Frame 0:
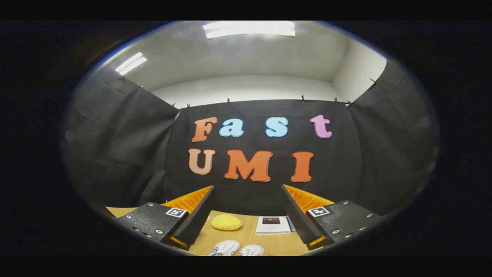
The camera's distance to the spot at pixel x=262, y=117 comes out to 102.1cm.
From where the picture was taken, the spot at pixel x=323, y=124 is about 93.7cm away.
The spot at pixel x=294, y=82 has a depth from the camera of 189.1cm.
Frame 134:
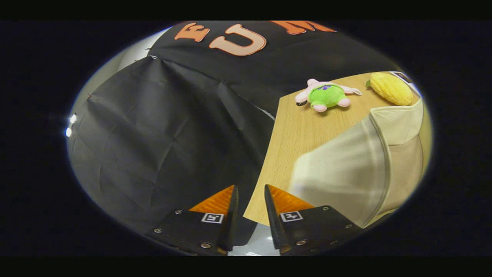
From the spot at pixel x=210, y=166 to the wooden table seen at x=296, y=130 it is 49.1cm.
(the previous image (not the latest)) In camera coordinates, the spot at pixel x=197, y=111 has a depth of 113.6cm.
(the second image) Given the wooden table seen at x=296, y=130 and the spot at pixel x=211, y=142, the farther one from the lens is the spot at pixel x=211, y=142.
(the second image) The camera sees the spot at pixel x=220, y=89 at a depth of 72.4cm.
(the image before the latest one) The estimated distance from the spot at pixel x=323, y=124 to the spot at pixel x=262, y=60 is 162.6cm.
